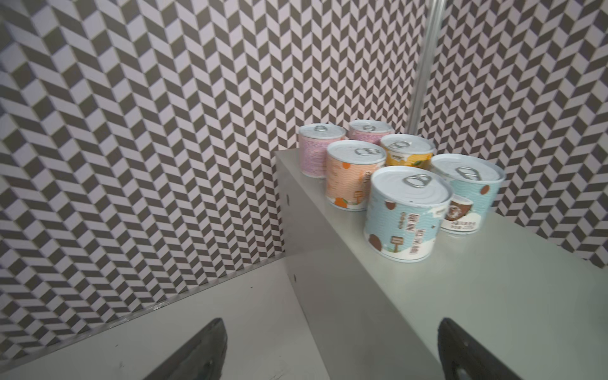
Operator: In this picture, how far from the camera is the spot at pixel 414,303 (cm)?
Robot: 17.4 centimeters
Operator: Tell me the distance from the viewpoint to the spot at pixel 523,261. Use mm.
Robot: 216 millimeters
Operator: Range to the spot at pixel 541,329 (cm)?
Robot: 15.9 centimeters
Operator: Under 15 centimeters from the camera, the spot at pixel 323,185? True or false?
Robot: False
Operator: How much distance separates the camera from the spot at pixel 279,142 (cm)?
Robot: 54.9 centimeters
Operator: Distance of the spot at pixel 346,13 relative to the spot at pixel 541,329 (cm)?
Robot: 63.0 centimeters
